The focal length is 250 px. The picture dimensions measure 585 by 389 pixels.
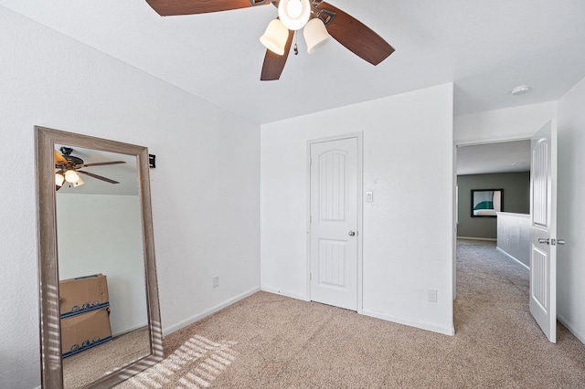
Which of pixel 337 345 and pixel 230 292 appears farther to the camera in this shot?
pixel 230 292

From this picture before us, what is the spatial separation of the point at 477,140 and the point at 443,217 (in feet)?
4.87

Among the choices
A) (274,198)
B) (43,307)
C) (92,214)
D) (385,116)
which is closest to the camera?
(43,307)

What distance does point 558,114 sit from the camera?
2.83m

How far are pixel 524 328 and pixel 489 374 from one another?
1090 millimetres

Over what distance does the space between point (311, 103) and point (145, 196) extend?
6.54 feet

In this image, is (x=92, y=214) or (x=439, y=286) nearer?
(x=92, y=214)

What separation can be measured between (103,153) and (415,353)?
3002 millimetres

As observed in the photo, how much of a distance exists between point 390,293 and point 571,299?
1673mm

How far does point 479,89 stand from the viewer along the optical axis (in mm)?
2555

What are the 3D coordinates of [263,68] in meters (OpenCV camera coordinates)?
(-0.18, -0.81, 1.64)

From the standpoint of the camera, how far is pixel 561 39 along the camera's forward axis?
177 cm

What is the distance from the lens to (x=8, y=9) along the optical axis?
1535mm

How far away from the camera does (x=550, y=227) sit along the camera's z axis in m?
2.27

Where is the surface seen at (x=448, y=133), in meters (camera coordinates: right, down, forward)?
(1.51, -0.59, 2.46)

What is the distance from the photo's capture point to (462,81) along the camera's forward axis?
242 centimetres

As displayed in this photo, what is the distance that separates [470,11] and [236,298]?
3.45 m

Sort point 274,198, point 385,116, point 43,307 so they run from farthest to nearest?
point 274,198, point 385,116, point 43,307

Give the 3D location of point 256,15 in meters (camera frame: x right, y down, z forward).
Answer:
(-0.22, -1.10, 1.56)

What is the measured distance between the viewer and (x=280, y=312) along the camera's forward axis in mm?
2932

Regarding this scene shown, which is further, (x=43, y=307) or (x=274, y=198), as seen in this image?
(x=274, y=198)

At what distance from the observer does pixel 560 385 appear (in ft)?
5.82

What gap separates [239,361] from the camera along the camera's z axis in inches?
81.2
